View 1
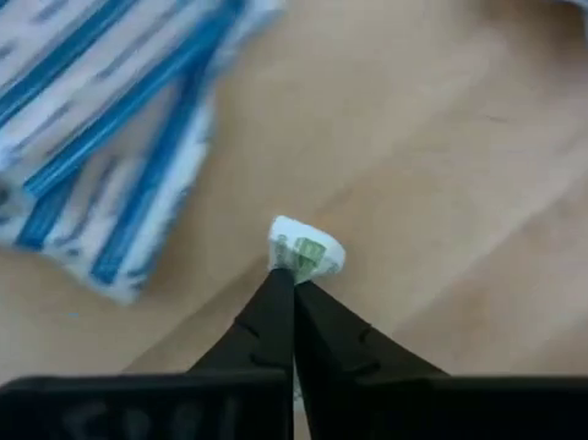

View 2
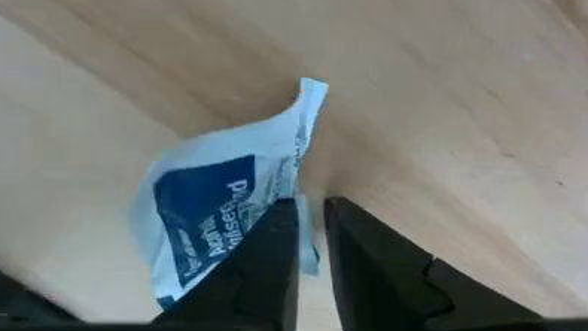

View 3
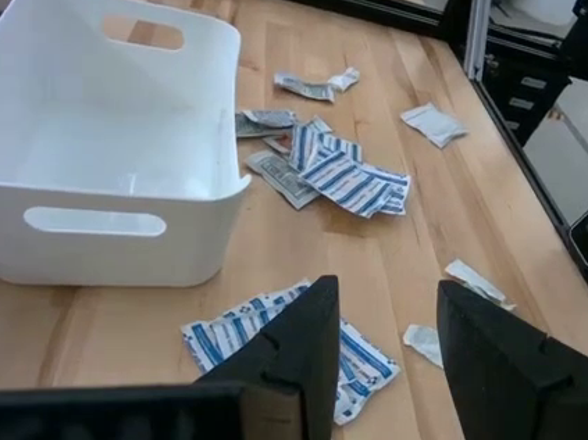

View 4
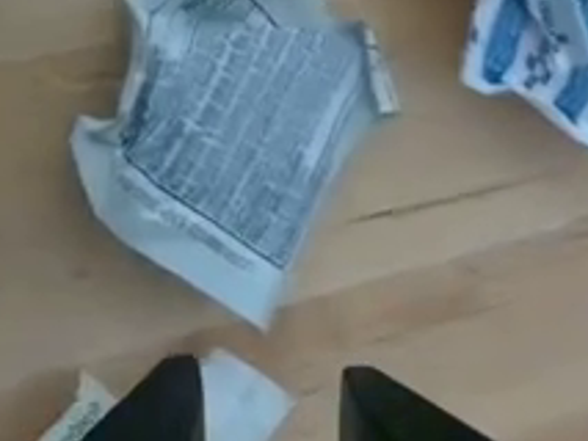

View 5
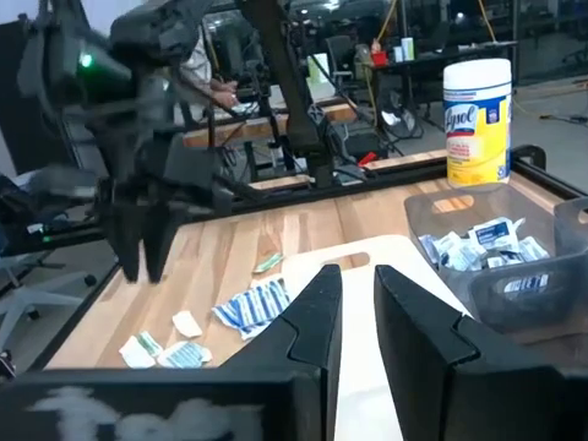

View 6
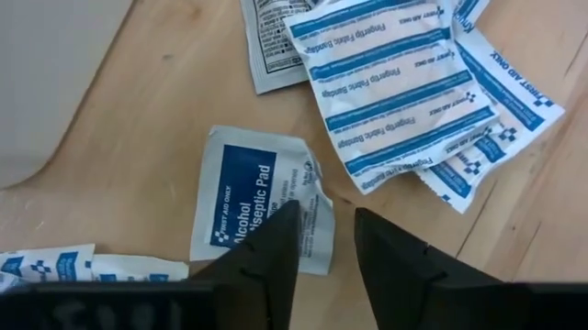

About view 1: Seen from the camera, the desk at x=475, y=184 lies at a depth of 0.12 m.
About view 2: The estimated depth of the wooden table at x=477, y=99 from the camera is 0.09 m.
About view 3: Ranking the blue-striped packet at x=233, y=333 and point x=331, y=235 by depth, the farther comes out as point x=331, y=235.
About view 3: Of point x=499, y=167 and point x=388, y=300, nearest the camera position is point x=388, y=300.
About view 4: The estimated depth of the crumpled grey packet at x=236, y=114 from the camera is 0.12 m.
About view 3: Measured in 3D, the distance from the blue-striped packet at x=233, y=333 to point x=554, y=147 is 2.35 m.
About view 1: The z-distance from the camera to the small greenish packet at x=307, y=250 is 0.11 m.
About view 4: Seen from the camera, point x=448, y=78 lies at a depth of 0.14 m.
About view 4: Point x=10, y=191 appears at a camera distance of 0.12 m.
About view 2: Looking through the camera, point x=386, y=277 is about 0.07 m away.
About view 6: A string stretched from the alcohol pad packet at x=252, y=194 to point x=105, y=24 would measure 0.08 m.
